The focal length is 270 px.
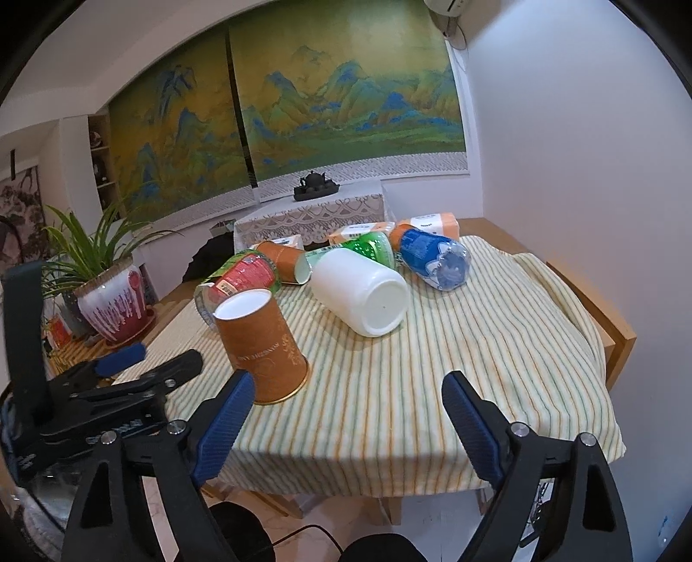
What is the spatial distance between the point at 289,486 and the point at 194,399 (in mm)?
128

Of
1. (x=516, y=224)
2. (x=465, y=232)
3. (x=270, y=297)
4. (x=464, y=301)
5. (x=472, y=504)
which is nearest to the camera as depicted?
(x=270, y=297)

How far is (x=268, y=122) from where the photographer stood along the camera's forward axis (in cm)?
149.1

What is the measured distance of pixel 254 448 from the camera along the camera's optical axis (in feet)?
0.577

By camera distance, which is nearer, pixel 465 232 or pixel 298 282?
pixel 298 282

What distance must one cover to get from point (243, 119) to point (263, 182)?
0.525 metres

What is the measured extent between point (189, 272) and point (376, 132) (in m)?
1.547

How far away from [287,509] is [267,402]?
25.97 inches

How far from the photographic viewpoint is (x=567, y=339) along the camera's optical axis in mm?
201

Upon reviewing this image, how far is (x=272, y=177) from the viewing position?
5.571ft

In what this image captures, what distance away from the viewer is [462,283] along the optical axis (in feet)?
1.065

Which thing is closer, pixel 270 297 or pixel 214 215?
pixel 270 297

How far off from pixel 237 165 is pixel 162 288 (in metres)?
1.524

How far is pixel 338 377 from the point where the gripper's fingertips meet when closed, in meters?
0.111

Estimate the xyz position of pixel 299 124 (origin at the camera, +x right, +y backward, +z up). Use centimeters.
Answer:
(-31.8, -149.1, 117.4)

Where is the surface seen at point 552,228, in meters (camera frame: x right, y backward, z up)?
(0.883, -0.869, 0.308)

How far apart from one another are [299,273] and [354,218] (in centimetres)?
76.7

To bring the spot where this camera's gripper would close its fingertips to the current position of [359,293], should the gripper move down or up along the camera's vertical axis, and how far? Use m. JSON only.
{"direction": "up", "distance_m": 0.041}

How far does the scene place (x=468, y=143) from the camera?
4.692ft

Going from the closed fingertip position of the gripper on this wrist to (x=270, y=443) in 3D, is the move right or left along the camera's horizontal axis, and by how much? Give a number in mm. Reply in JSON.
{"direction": "left", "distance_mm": 61}

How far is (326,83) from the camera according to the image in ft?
4.353

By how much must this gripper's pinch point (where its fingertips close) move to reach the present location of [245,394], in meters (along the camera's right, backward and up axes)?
(-0.043, 0.029, -0.003)

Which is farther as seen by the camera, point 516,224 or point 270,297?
point 516,224

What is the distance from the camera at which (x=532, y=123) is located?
2.509 feet

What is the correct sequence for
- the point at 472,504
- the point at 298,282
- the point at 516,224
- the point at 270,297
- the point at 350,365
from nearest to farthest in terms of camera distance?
1. the point at 270,297
2. the point at 350,365
3. the point at 298,282
4. the point at 472,504
5. the point at 516,224

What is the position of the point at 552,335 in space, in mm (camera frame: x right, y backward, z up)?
(208, -211, -37)

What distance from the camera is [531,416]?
146 mm
